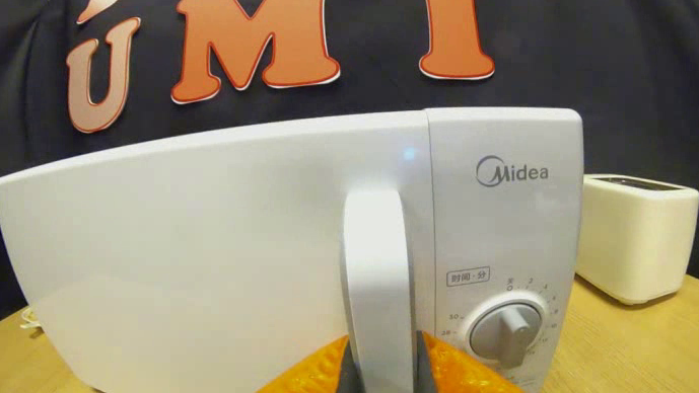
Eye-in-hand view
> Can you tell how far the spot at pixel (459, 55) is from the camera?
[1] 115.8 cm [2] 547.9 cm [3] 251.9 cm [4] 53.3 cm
4
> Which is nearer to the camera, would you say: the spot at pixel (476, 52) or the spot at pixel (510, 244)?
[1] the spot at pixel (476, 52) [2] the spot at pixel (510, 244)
2
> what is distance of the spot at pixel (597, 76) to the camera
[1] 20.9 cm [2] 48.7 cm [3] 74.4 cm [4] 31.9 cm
2
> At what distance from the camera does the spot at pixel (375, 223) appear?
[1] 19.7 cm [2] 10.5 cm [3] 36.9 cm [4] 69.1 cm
2
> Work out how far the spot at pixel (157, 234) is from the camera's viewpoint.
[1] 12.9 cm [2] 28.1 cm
1
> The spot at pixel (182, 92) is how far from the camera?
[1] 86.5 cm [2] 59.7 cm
2
